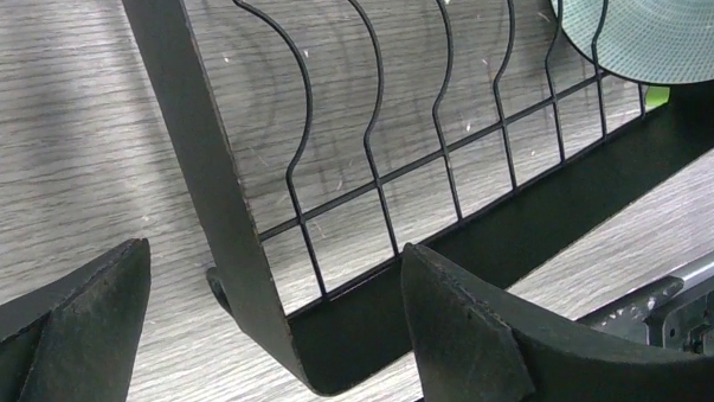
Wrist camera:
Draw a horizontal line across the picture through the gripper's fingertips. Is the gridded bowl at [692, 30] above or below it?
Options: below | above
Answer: above
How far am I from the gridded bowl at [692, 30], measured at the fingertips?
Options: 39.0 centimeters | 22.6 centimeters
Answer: 22.6 centimeters
